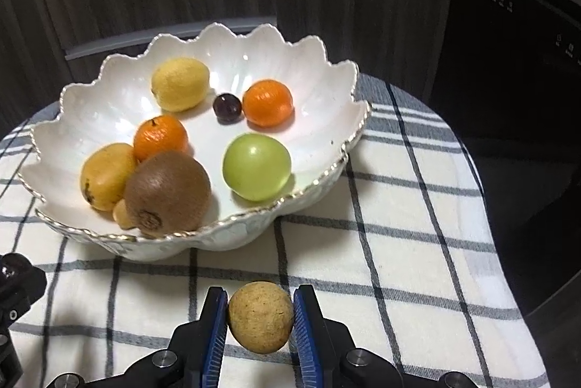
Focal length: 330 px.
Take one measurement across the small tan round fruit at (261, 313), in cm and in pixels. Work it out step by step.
Actual size ≈ 2.6 cm
Edges: (261, 281), (261, 354)
Apparent size = 354 − 281 = 73 px
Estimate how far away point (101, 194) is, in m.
0.221
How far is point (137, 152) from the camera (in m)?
0.258
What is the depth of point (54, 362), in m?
0.178
